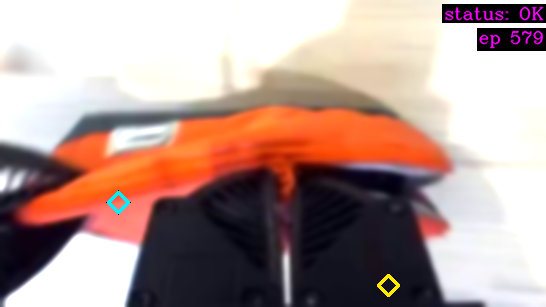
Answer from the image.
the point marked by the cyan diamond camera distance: 21.9 centimeters.
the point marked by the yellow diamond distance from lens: 11.9 centimeters.
